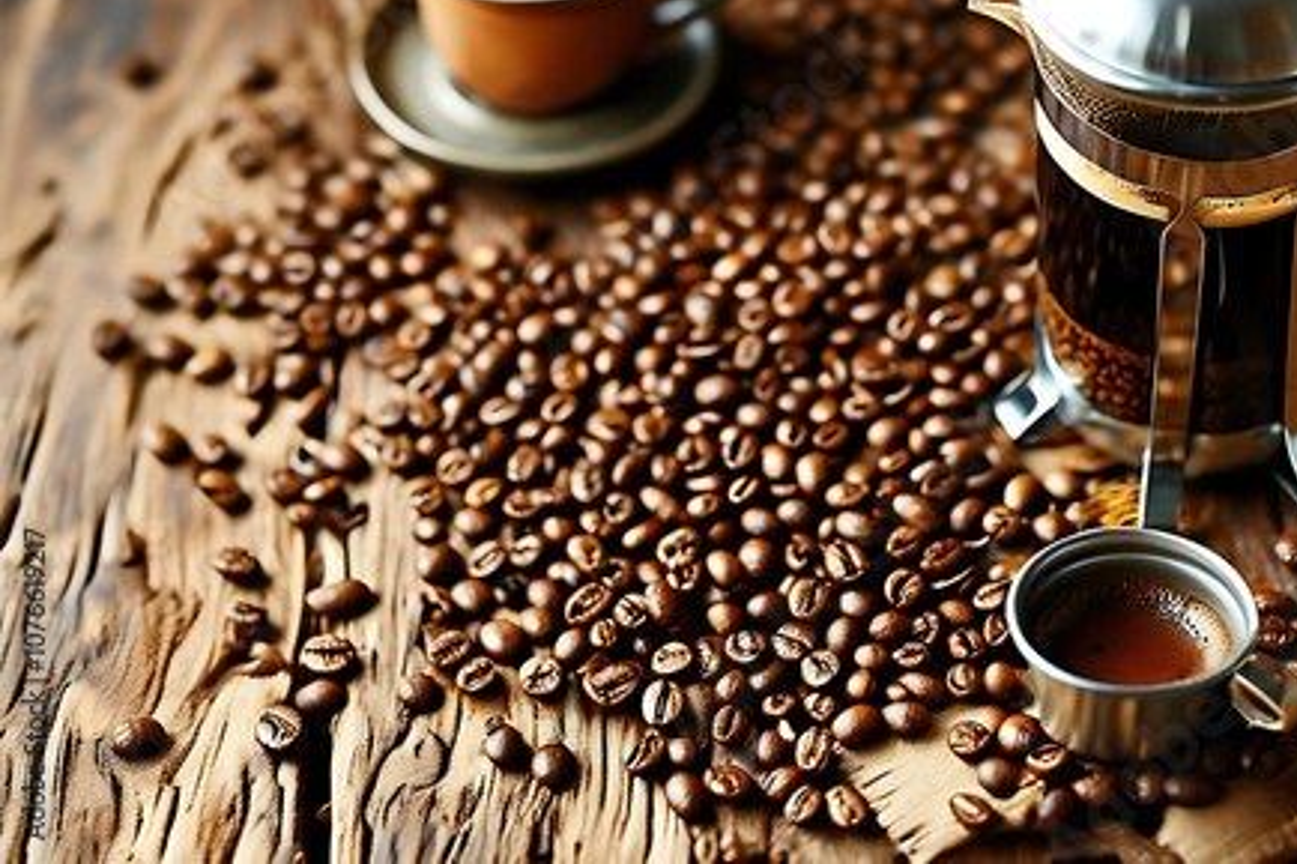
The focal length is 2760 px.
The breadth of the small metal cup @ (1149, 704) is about 2.5 inches.
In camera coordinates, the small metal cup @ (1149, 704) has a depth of 28.0 inches.
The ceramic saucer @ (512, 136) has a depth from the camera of 35.9 inches.
